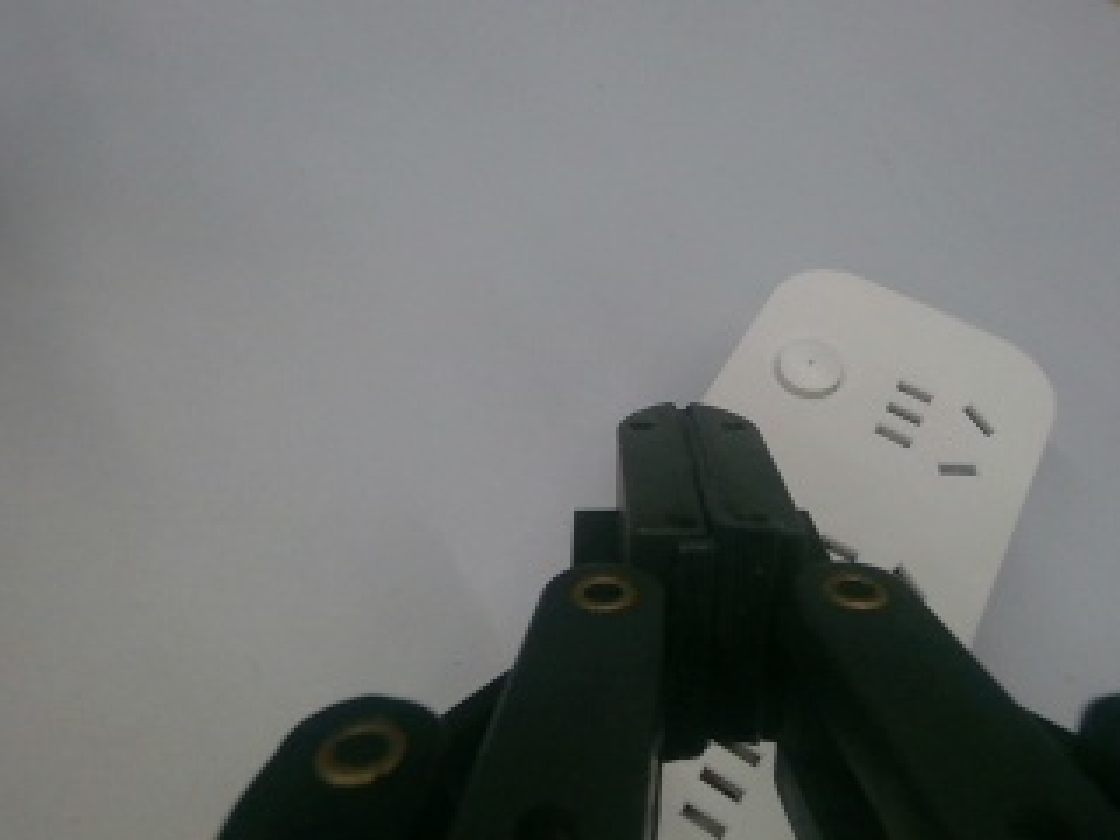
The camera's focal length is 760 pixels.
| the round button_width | 0.015 metres. |
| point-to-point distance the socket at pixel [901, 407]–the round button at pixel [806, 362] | 0.022 metres. |
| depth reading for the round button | 0.169 metres. |
